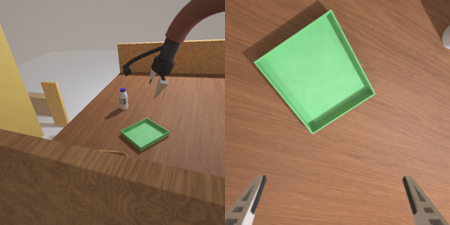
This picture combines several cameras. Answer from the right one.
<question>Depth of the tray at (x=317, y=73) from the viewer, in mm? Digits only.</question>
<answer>300</answer>
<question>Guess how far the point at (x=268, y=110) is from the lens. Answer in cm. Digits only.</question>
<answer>31.3</answer>
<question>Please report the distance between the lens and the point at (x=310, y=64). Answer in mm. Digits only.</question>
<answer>292</answer>
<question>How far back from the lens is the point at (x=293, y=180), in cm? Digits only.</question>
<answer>38.2</answer>
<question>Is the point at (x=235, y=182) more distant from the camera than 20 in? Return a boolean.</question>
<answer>False</answer>
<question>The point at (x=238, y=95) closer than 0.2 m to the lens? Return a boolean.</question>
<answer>False</answer>
